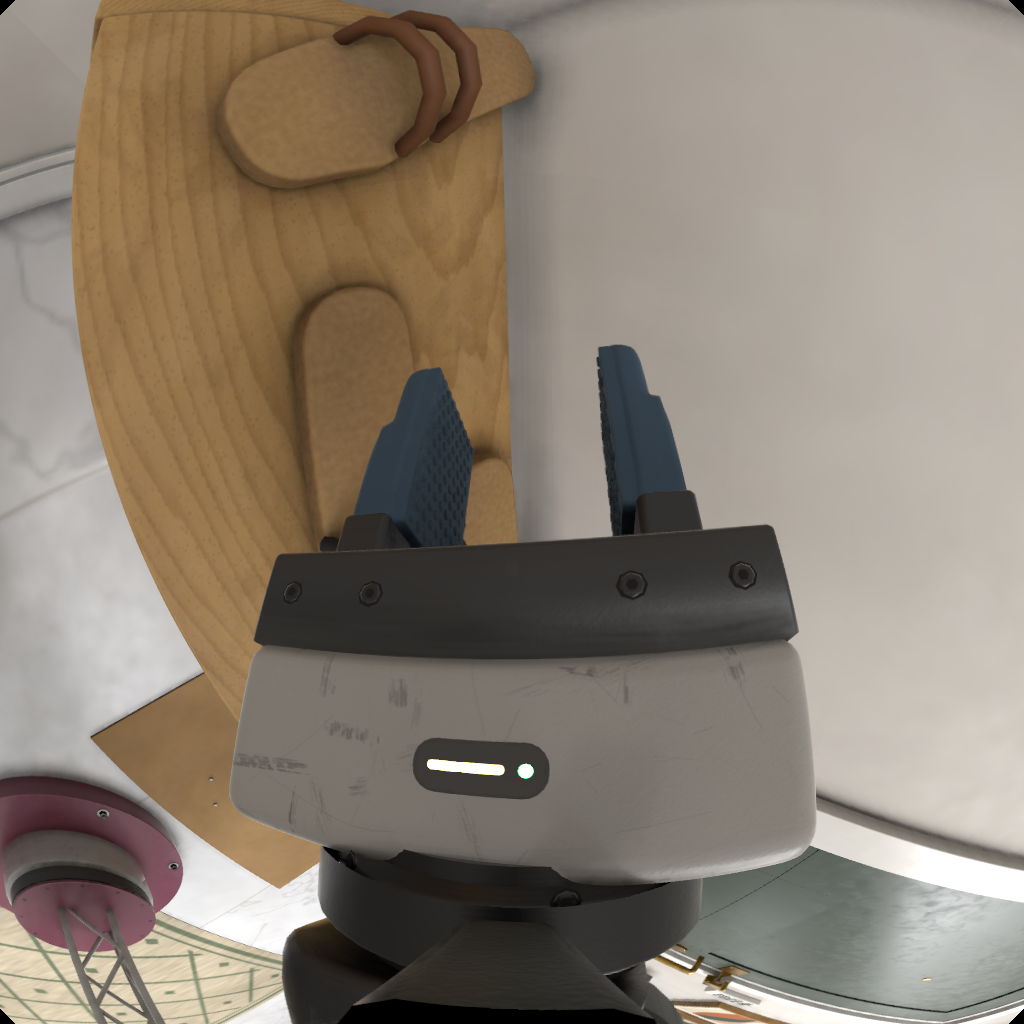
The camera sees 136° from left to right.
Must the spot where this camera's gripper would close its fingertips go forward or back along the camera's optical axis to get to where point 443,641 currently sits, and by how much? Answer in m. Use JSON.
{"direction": "back", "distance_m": 0.064}

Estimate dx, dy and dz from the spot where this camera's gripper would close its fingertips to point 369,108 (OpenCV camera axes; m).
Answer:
(-0.083, -0.188, 0.025)

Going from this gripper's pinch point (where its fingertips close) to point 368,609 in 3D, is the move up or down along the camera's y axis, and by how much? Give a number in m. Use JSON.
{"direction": "down", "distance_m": 0.049}

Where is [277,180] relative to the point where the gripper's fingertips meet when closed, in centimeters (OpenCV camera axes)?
(-12.0, -12.9, 1.7)

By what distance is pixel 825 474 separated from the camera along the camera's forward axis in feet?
0.747

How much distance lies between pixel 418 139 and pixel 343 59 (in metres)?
0.072

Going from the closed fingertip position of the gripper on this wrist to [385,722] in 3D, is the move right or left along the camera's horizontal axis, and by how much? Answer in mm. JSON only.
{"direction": "left", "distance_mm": 24}

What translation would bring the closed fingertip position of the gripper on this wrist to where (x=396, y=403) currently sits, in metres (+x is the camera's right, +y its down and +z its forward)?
(-0.073, -0.031, 0.115)

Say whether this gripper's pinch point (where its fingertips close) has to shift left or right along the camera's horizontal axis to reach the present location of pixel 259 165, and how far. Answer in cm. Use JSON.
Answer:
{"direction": "left", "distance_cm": 12.4}

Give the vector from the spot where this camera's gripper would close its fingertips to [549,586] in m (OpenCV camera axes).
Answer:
(0.001, 0.044, -0.062)

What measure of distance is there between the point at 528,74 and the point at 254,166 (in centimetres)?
23.8

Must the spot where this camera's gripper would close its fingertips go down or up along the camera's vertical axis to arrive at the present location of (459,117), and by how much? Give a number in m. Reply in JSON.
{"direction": "up", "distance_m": 0.189}

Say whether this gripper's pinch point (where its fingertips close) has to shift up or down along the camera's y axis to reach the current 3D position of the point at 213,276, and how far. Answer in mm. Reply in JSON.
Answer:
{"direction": "up", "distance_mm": 82}

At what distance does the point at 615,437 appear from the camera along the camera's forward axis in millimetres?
88

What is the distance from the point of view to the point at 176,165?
110mm

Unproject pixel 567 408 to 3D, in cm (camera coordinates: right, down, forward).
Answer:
(4.6, -8.6, 34.7)

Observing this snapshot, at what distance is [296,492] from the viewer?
228 millimetres

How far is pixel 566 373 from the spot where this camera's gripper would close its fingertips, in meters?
0.225

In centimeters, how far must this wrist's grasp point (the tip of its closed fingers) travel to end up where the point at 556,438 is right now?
24.4

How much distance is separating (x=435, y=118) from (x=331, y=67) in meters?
0.070
